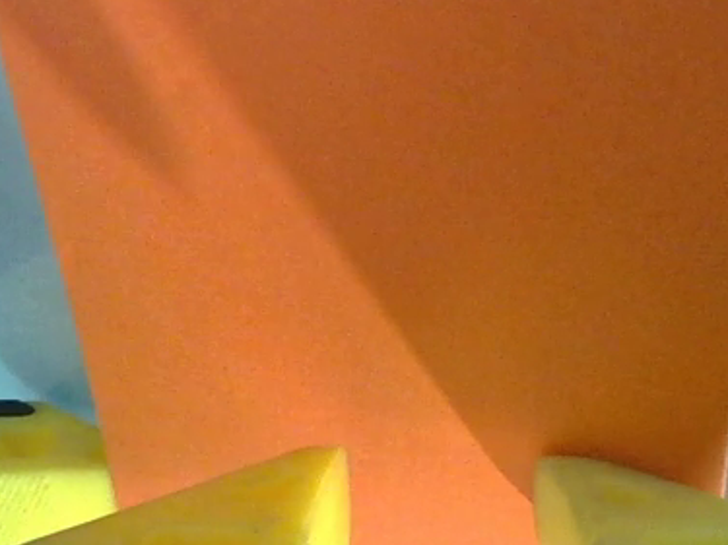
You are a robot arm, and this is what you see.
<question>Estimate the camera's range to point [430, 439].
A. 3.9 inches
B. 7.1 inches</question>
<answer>A</answer>
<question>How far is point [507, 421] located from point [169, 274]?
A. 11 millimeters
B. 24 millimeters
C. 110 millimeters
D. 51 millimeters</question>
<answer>D</answer>
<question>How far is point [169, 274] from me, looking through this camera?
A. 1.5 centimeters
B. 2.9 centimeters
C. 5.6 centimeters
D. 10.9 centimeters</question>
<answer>D</answer>
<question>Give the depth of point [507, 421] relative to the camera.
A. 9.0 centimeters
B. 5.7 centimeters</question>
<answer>A</answer>
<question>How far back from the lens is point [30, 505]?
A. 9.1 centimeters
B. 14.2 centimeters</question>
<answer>B</answer>
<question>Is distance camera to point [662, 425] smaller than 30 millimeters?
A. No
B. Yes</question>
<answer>A</answer>
